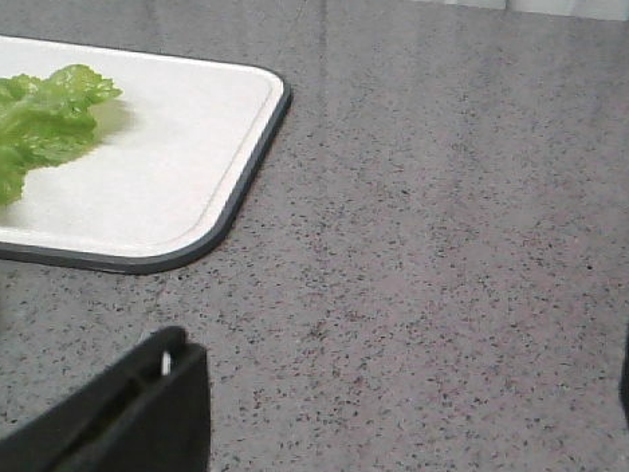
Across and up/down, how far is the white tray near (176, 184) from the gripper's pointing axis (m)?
It's 0.144 m to the left and 0.072 m down.
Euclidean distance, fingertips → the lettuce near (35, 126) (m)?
roughly 0.397 m
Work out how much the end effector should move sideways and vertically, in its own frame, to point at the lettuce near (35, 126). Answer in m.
Aligning the claw with the lettuce near (35, 126) in the gripper's own frame takes 0.239 m to the left and 0.042 m down.
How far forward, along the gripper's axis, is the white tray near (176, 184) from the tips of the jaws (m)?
0.288 m.
